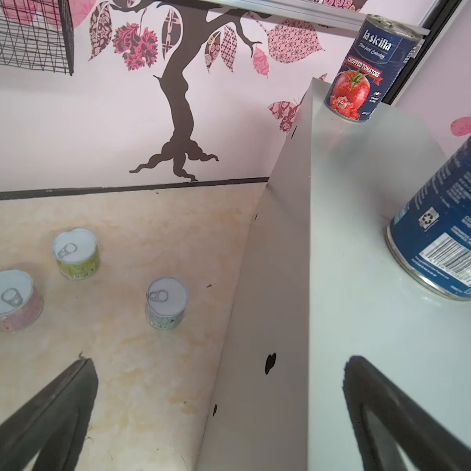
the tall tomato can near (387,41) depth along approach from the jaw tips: 0.319 m.
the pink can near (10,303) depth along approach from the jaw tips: 0.253 m.
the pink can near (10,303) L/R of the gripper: Left.
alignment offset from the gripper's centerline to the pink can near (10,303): Left by 0.315 m, then down by 0.195 m.
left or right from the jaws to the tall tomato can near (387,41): Right.
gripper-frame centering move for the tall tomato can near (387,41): Right by 0.213 m, then up by 0.130 m.
